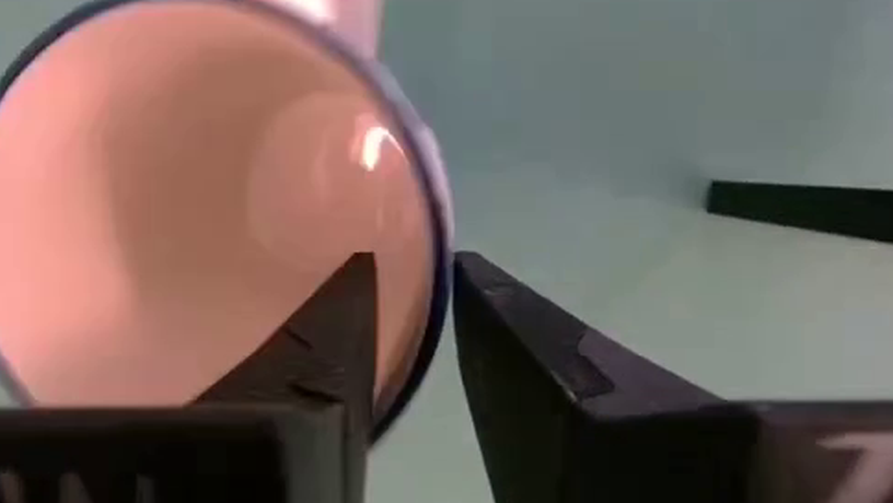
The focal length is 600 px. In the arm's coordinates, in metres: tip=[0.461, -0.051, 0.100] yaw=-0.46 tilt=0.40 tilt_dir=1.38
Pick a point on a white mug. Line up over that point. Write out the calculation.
White mug: at (203, 152)
Going straight down, the gripper lands at: (431, 290)
Offset right in the picture ≈ -0.048 m
Offset up in the picture ≈ 0.027 m
Picture right, in the arm's axes = (cos(yaw), sin(yaw)) = (cos(-0.46), sin(-0.46)) = (0.896, -0.444)
Picture up, in the arm's axes = (-sin(yaw), cos(yaw)) = (0.444, 0.896)
Move = offset right × picture right + offset up × picture up = -0.048 × (0.896, -0.444) + 0.027 × (0.444, 0.896) = (-0.031, 0.046) m
New position = tip + move = (0.461, -0.051) + (-0.031, 0.046) = (0.430, -0.005) m
Length of the move = √((-0.031)² + 0.046²) = 0.055 m
Already lined up (within 0.02 m)? 0.055 ≥ 0.02, so no
